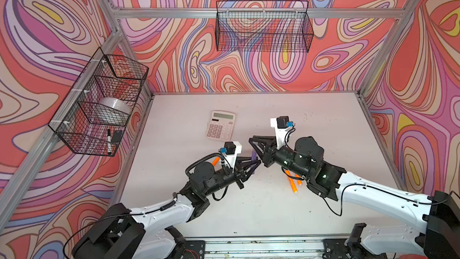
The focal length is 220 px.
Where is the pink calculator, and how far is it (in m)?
(220, 127), 1.063 m
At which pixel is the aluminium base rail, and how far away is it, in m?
(295, 251), 0.760 m
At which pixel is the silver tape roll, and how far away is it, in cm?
(119, 105), 74.6 cm
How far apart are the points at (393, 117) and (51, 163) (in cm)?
130.6
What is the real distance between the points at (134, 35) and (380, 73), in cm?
120.7
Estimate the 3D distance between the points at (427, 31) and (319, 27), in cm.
40.0
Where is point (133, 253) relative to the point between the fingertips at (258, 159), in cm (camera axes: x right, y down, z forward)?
-26.4, 12.0, -31.0
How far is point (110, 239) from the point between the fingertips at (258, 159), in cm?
44.5
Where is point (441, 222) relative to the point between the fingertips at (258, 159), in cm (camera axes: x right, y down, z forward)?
32.0, 4.7, -33.6
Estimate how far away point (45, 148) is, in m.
0.585
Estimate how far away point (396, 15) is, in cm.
93.7
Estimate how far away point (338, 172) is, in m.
0.574
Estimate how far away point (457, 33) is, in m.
0.716
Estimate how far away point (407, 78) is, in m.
0.923
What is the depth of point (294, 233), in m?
0.796
